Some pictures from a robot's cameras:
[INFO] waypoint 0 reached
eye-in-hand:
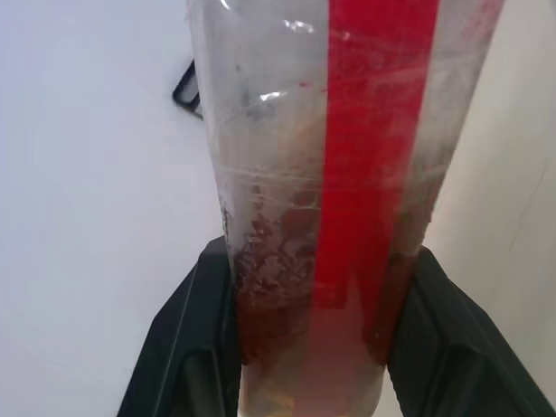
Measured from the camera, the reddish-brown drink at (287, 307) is 66mm away.
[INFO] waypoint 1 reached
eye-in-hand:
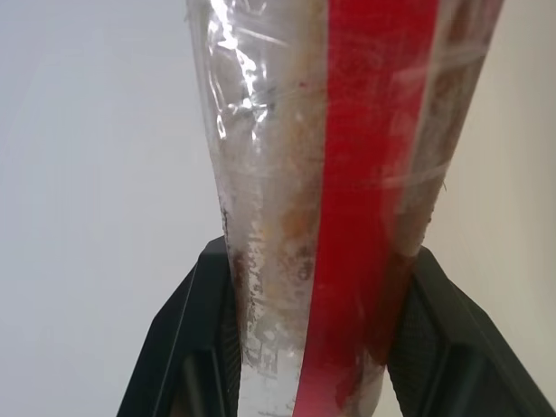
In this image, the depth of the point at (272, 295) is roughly 66mm.
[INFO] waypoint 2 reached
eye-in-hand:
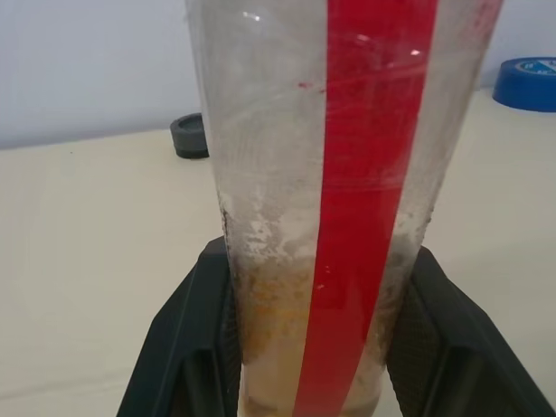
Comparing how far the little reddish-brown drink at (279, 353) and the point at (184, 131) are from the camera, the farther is the point at (184, 131).
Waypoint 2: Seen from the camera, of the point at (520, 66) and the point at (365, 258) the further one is the point at (520, 66).
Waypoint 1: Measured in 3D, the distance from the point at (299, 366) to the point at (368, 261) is 28mm.
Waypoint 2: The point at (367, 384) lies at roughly 75mm from the camera.
